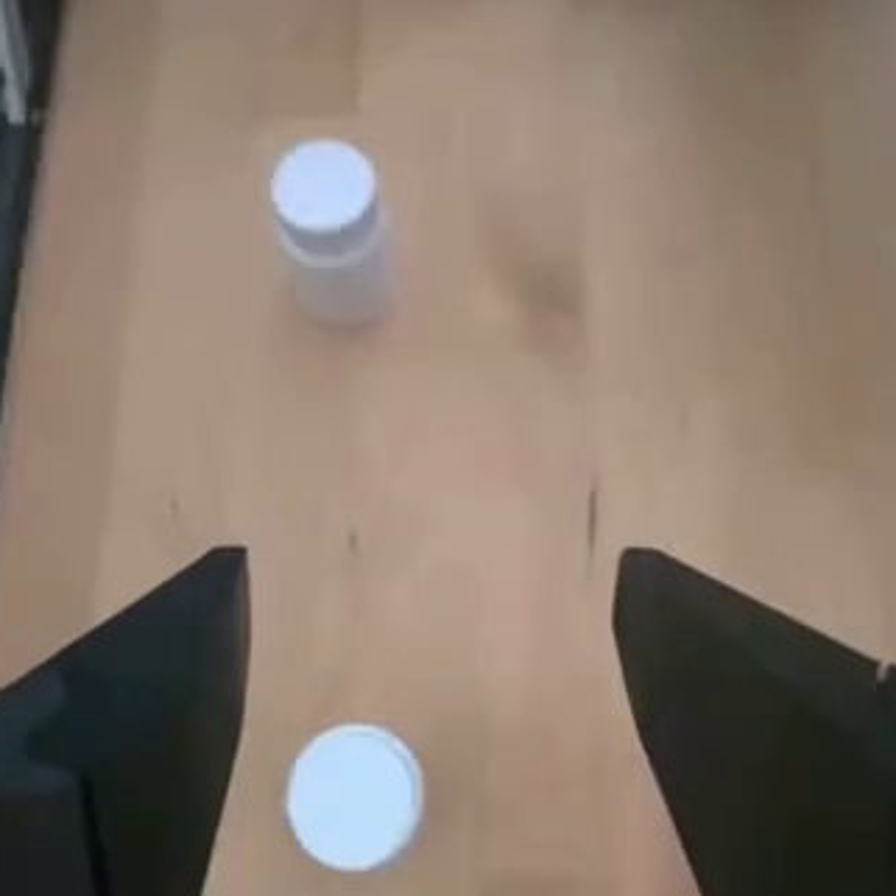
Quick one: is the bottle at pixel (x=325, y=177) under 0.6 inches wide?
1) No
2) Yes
1
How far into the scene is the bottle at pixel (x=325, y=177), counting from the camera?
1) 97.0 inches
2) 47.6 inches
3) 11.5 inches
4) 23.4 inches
3
